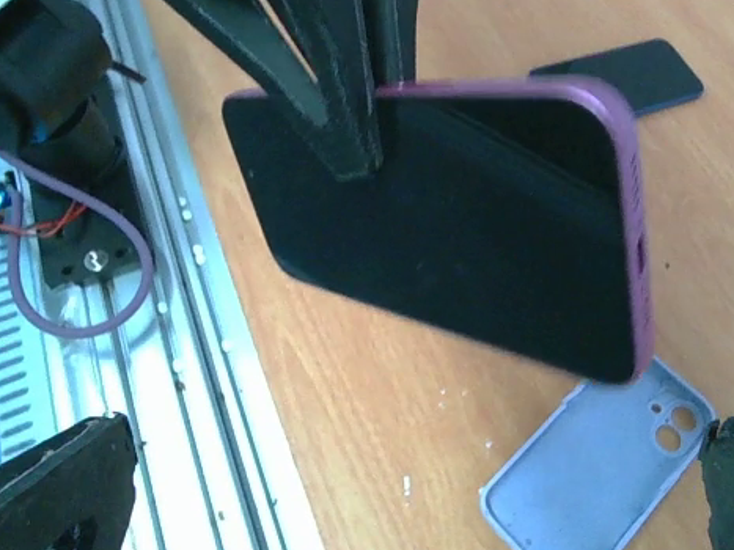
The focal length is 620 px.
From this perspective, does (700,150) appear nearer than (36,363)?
No

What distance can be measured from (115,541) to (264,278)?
344 millimetres

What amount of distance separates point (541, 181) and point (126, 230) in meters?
0.363

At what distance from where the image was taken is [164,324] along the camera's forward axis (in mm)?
424

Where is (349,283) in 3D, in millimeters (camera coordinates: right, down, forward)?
(-5, 2, 197)

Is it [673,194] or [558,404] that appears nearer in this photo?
[558,404]

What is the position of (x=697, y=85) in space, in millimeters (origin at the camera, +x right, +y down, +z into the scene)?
(284, -163, 500)

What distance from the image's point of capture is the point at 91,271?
0.429 m

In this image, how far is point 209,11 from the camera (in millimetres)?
151

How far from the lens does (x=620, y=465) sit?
372mm

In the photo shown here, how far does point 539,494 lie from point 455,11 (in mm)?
417

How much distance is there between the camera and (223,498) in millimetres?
375

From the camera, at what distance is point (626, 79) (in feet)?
1.651

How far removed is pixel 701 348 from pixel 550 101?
36.0 cm

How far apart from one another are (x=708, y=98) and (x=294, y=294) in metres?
0.388

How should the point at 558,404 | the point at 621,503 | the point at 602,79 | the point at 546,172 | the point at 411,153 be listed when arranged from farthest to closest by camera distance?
the point at 602,79, the point at 558,404, the point at 621,503, the point at 411,153, the point at 546,172

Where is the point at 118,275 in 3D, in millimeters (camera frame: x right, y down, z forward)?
(-170, 0, 437)

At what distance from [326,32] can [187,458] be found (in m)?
0.315

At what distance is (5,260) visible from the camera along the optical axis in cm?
44.1

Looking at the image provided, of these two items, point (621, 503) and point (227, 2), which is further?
point (621, 503)

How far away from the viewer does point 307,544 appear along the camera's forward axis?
14.28 inches

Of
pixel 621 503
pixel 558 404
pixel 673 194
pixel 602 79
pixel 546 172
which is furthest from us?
pixel 602 79

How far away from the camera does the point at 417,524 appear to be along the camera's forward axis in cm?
36.5
